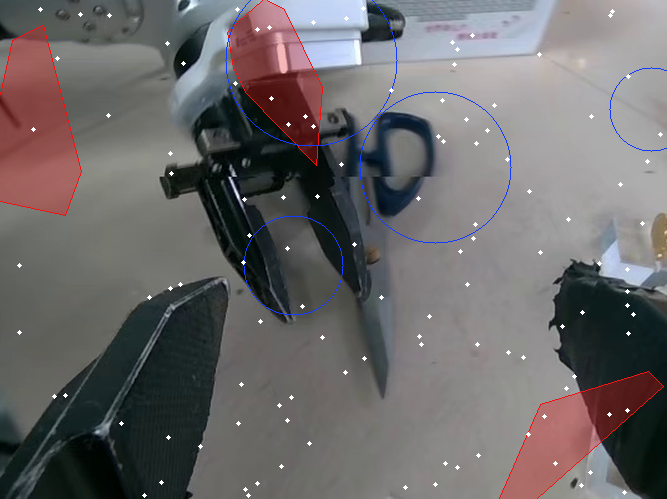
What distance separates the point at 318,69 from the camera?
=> 17.3 cm.
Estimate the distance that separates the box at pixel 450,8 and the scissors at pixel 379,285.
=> 20.0 cm.
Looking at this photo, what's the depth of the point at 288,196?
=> 27.2 cm.
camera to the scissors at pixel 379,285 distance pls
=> 24.2 cm.
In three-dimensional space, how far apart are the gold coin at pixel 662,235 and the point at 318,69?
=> 18.9 cm.
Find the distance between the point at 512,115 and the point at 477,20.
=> 7.0 cm.
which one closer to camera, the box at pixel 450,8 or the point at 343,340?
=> The point at 343,340.
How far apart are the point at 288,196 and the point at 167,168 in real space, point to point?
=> 7.2 cm.
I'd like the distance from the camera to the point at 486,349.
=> 22.3 cm.
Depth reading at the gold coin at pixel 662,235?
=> 23.9 cm.
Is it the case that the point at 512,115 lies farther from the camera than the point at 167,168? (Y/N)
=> Y.
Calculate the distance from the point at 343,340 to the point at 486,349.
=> 6.6 cm.
